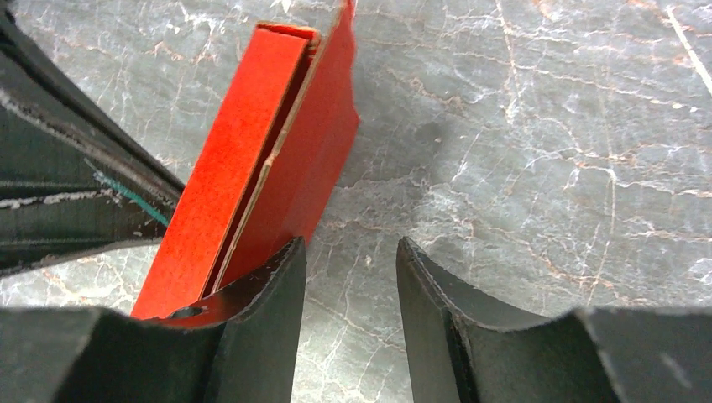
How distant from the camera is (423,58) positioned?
0.20 meters

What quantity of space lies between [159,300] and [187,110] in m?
0.14

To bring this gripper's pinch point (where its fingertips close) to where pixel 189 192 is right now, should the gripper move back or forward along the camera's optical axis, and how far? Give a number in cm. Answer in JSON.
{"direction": "back", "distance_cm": 2.6}

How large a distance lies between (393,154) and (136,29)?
18.6 cm

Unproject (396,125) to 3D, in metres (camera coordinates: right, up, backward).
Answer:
(0.023, 0.042, -0.198)

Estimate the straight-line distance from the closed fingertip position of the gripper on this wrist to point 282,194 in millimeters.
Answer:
35

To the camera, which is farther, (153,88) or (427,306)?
(153,88)

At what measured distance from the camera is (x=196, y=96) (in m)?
0.22

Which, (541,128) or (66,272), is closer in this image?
(541,128)

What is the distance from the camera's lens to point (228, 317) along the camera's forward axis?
0.231 feet

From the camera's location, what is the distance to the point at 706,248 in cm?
16.8

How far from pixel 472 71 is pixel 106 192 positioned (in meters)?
0.18

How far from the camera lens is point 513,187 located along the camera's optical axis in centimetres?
18.5

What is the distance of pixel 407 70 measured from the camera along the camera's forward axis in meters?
0.20

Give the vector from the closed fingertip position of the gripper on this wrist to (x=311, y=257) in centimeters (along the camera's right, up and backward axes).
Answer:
(-2.2, -1.3, -5.0)

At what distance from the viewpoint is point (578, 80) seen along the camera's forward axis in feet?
0.60

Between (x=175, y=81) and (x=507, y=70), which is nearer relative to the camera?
(x=507, y=70)

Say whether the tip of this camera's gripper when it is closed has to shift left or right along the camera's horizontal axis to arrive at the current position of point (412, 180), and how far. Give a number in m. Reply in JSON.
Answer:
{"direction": "right", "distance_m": 0.033}

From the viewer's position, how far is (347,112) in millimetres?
169

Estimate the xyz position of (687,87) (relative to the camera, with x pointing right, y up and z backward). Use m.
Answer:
(0.162, 0.056, -0.175)

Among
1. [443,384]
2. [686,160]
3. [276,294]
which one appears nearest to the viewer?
[443,384]

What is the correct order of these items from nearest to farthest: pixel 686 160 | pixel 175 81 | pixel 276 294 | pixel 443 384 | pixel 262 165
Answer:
pixel 443 384, pixel 276 294, pixel 262 165, pixel 686 160, pixel 175 81

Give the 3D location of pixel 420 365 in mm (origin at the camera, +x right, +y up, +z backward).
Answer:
(17, -42, -93)

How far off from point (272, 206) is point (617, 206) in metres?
0.17

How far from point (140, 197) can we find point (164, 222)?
0.01 meters

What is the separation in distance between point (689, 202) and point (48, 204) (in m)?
0.26

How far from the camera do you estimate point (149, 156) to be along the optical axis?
5.26 inches
